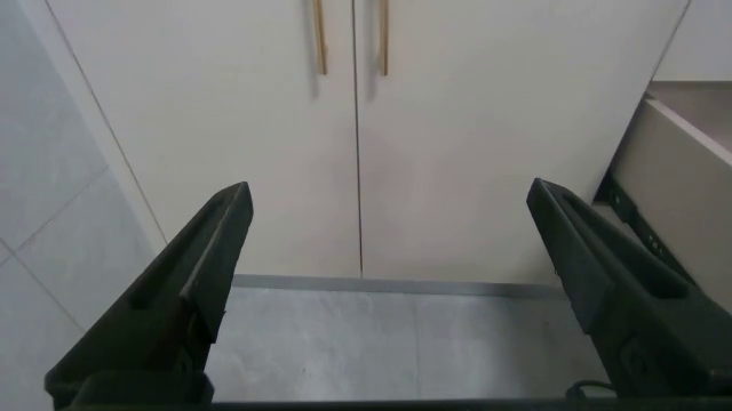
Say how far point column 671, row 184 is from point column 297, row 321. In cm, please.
71.9 centimeters or so.
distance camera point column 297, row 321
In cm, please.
Roughly 83.7 centimeters from the viewpoint.
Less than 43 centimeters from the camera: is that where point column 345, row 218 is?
no
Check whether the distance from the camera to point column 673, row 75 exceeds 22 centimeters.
yes
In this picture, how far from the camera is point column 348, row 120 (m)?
Estimated at 0.569 meters.
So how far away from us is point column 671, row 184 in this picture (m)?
I'd estimate 0.496 meters.
